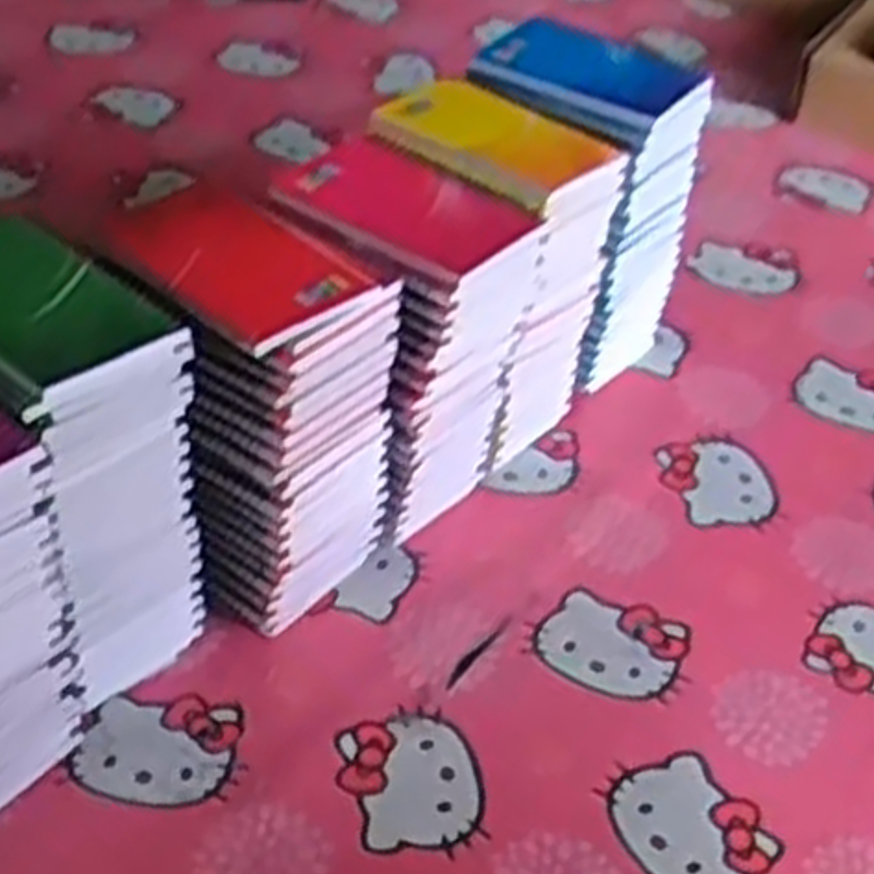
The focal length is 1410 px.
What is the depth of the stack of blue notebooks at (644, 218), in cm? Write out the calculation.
Opposite edges: (525, 19), (642, 356)
Actual size ≈ 23.9 cm
Apparent size = √((642 - 525)² + (356 - 19)²) = 357 px
Depth = focal length · actual size / apparent size = 1410 · 23.9 / 357 = 94.4 cm
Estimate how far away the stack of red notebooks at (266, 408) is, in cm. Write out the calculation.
Opposite edges: (195, 183), (328, 595)
Actual size ≈ 23.4 cm
Apparent size = √((328 - 195)² + (595 - 183)²) = 433 px
Depth = focal length · actual size / apparent size = 1410 · 23.4 / 433 = 76.2 cm
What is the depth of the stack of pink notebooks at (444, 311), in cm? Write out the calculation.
Opposite edges: (343, 138), (467, 495)
Actual size ≈ 21.7 cm
Apparent size = √((467 - 343)² + (495 - 138)²) = 378 px
Depth = focal length · actual size / apparent size = 1410 · 21.7 / 378 = 80.9 cm
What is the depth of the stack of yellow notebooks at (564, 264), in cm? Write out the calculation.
Opposite edges: (428, 82), (555, 424)
Actual size ≈ 22.5 cm
Apparent size = √((555 - 428)² + (424 - 82)²) = 365 px
Depth = focal length · actual size / apparent size = 1410 · 22.5 / 365 = 86.9 cm
